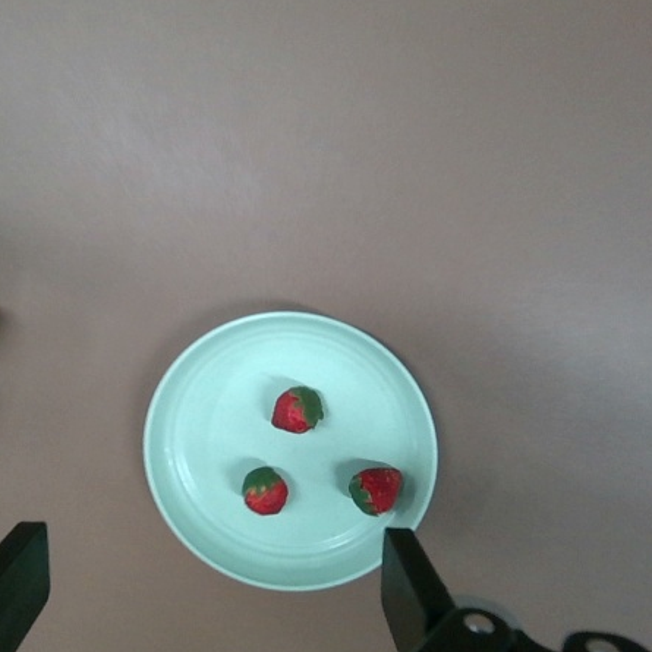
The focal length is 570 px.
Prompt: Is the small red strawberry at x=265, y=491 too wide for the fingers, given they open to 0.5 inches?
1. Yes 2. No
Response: 1

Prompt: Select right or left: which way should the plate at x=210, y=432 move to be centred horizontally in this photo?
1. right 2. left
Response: 1

